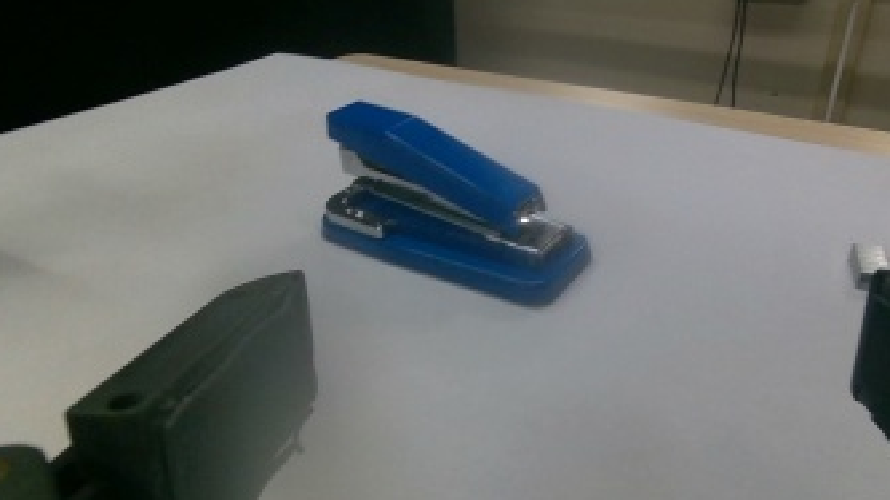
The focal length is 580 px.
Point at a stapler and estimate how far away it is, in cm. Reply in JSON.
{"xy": [439, 212], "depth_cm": 26.3}
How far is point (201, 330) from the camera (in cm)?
7.2
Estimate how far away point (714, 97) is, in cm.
143.4
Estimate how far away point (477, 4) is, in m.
1.601
